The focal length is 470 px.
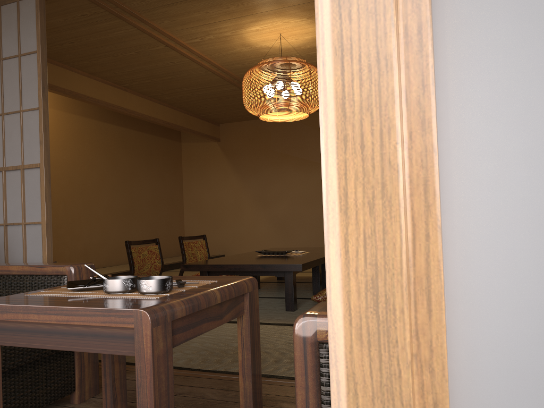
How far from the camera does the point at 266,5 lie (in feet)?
13.1

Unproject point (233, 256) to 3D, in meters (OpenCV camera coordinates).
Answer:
(-0.35, 0.40, 4.30)

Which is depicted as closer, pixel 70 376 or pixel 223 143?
pixel 70 376

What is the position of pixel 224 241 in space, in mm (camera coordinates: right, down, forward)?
(-863, 524, 8644)

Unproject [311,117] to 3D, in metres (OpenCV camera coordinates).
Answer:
(0.67, -1.65, 8.06)

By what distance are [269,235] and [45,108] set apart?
20.0ft

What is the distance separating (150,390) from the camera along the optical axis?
3.02 ft

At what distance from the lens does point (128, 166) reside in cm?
750

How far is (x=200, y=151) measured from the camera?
884 centimetres

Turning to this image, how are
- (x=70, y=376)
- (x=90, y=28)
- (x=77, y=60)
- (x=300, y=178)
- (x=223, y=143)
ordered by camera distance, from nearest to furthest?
(x=70, y=376), (x=90, y=28), (x=77, y=60), (x=300, y=178), (x=223, y=143)

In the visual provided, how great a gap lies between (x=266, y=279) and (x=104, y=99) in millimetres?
2983

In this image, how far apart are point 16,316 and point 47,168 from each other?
1.55 metres

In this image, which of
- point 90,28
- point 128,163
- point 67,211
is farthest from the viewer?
point 128,163

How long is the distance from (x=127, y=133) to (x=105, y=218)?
4.80 feet

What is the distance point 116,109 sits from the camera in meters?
6.02

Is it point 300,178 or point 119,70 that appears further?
point 300,178

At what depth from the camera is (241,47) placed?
492 centimetres

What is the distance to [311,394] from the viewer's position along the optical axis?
2.20ft

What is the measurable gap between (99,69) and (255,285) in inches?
192

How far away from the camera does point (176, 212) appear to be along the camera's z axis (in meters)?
8.73

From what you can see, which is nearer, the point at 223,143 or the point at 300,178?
the point at 300,178

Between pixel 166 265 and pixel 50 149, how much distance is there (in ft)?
7.29

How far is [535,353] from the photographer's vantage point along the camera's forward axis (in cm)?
340
